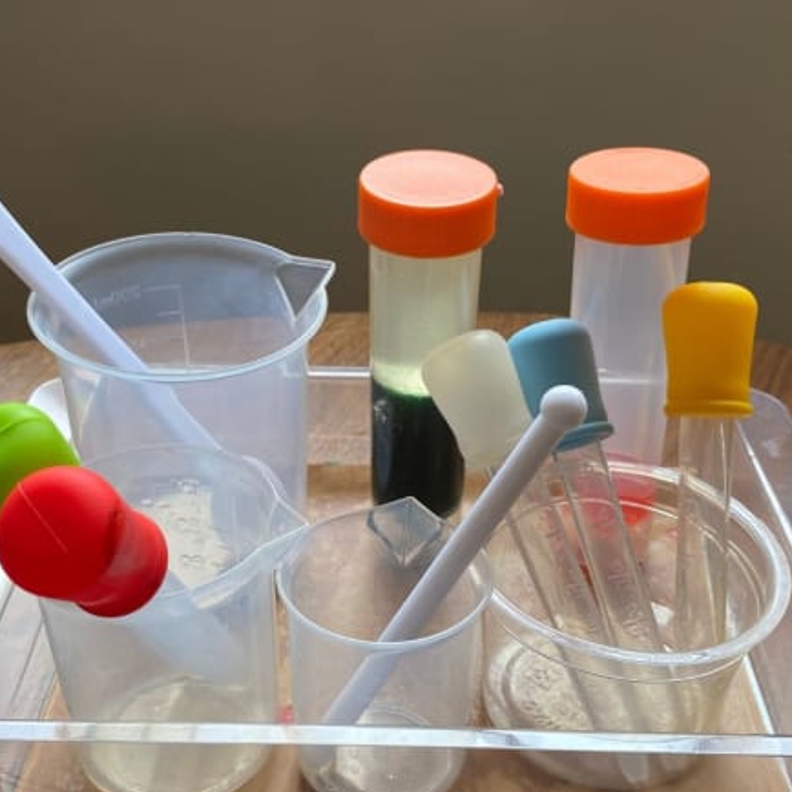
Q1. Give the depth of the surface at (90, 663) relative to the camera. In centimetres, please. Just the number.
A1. 44.3

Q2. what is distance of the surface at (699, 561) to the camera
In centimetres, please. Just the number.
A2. 47.9

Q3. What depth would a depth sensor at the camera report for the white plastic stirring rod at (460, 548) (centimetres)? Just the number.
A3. 42.2

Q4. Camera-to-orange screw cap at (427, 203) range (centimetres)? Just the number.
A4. 47.5

